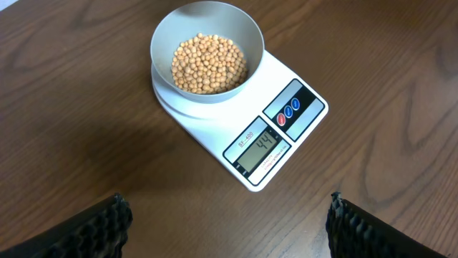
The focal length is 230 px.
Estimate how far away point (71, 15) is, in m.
0.356
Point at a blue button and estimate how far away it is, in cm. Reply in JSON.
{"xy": [295, 101], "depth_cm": 29.9}
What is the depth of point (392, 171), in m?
0.292
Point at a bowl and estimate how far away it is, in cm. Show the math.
Pixel: (209, 17)
Edges: (162, 19), (250, 78)
Size in pixels = sqrt((250 - 162)**2 + (78 - 19)**2) = 106 px
Actual size ~ 11.7 cm
Depth = focal length * actual size / size in pixels = 230 * 11.7 / 106 = 25.4 cm
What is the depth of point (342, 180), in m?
0.287
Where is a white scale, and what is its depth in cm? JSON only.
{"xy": [252, 128], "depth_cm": 28.4}
